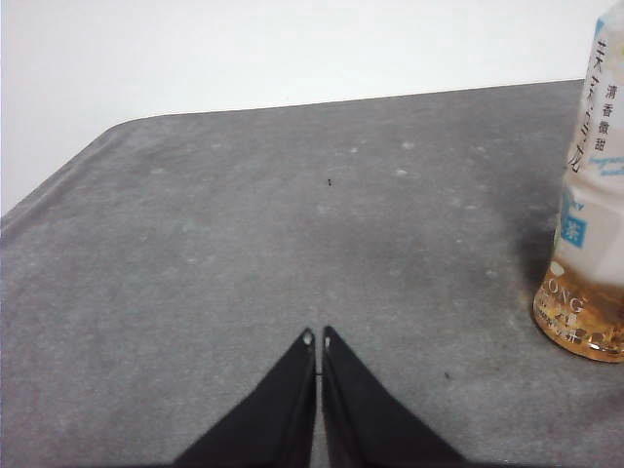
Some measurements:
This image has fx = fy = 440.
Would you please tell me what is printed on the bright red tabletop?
The surface is actually dark grey, and I don't see any printing on it.
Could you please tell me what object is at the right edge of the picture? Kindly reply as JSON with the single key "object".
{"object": "bottle"}
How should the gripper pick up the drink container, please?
Please close the jaws gently around its sides and keep it upright while lifting, so that it doesn't tip or get crushed.
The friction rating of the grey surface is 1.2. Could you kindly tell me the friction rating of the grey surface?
It is 1.2.
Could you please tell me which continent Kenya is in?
Africa.
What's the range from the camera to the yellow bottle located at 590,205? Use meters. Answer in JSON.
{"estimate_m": 0.206}
